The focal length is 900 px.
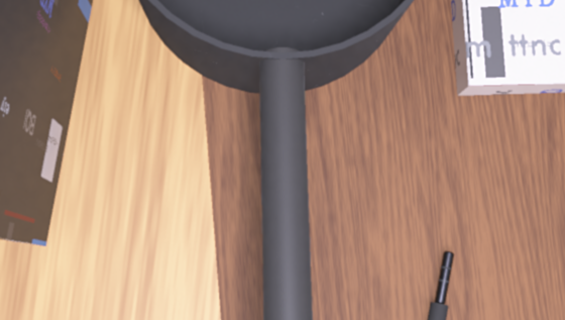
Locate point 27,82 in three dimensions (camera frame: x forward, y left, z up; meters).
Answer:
(0.412, 0.115, 0.035)

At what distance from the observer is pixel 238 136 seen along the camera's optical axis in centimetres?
52.0

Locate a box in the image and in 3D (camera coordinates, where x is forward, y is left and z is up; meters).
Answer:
[532,23], at (0.509, -0.142, 0.078)

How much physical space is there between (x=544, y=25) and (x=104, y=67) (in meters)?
0.253

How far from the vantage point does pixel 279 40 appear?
1.720ft

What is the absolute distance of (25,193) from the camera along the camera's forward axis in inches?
17.35

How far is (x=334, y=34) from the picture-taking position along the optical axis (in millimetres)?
527

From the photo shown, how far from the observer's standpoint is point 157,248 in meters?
0.509

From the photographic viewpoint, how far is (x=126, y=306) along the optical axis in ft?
1.653

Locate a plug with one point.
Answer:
(439, 307)

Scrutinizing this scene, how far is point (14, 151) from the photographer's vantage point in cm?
40.9

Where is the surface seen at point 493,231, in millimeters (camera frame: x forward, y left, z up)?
(520, -123, -42)

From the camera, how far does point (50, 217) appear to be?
0.506m
